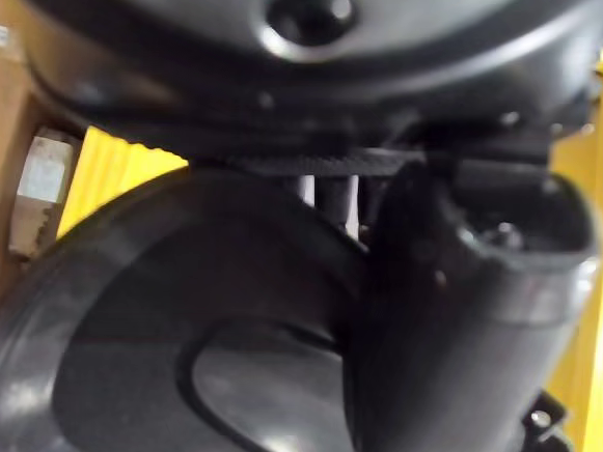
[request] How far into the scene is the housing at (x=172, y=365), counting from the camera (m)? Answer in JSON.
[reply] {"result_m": 0.085}
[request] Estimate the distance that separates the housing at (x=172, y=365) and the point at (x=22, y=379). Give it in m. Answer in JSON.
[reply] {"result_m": 0.034}
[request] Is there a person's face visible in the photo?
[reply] No
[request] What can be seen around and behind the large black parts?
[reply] Bright yellow surfaces show behind them, with a brownish area at the left edge.
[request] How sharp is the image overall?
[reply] The image is blurry, with soft edges throughout.
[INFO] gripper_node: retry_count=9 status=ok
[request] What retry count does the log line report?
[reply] 9
